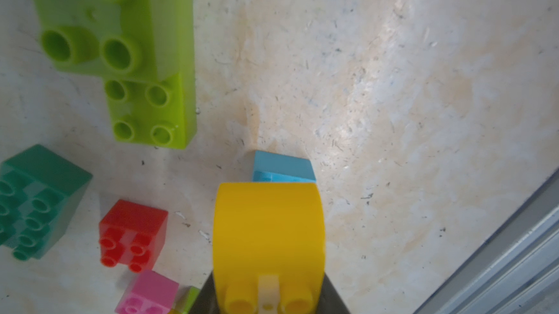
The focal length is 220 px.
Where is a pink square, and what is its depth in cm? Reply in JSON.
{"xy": [147, 297], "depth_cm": 15.5}
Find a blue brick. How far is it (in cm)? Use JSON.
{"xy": [283, 166], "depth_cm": 11.0}
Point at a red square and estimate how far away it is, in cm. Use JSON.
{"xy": [132, 230], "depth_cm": 12.2}
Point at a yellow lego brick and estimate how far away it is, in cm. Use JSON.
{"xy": [268, 237], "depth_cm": 6.4}
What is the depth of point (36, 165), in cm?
11.0
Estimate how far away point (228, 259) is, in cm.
6.3
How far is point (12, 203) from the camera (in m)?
0.11
